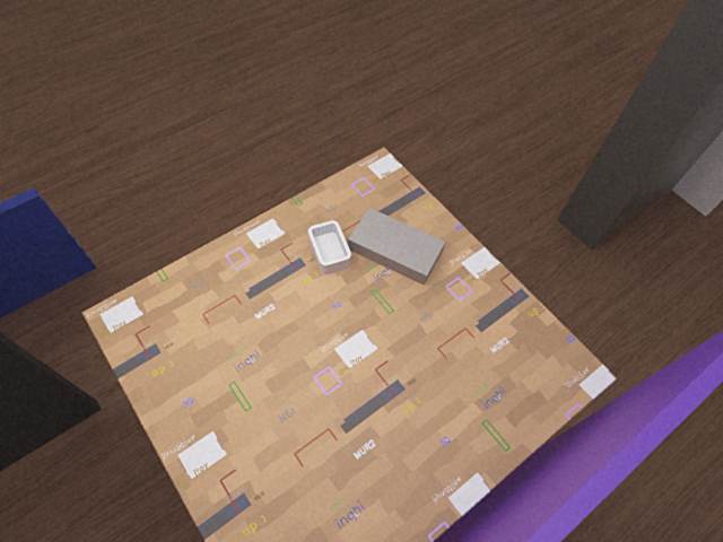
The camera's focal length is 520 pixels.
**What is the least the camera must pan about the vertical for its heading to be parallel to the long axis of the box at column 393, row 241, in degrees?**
65

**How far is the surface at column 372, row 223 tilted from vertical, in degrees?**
90

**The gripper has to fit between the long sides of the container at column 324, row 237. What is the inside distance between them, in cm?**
5.4

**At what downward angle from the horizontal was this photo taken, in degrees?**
60

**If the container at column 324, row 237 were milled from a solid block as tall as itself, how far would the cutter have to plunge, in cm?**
3.5

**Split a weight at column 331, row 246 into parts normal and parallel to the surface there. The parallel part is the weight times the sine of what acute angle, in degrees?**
0

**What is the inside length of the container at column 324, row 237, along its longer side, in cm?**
9.0

